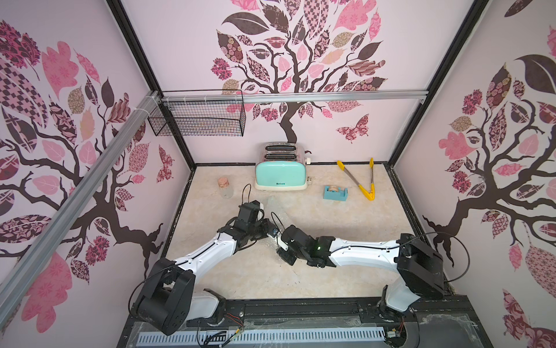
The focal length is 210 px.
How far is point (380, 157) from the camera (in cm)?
125.2
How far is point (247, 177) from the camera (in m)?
1.184
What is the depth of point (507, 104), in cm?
63.4
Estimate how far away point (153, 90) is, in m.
0.883
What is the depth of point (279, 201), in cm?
107.1
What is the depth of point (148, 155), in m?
0.873
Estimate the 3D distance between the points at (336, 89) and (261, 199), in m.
0.634
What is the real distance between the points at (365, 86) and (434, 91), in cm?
29.5
